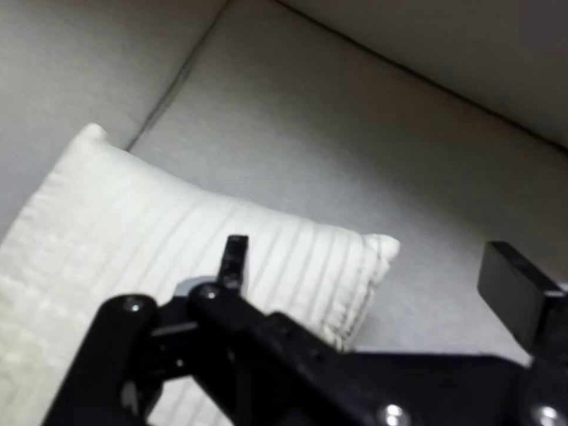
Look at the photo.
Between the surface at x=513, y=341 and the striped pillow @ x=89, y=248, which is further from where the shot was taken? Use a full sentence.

In terms of distance to the camera, between the striped pillow @ x=89, y=248 and the surface at x=513, y=341 the larger belongs to the surface at x=513, y=341.

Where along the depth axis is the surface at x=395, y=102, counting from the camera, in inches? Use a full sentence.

Measured from the camera, the surface at x=395, y=102 is 19.5 inches away.

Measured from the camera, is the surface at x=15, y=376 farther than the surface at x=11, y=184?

No.

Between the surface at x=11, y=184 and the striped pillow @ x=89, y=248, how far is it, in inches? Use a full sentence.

From the striped pillow @ x=89, y=248 to the surface at x=11, y=184 it is 8.7 inches.

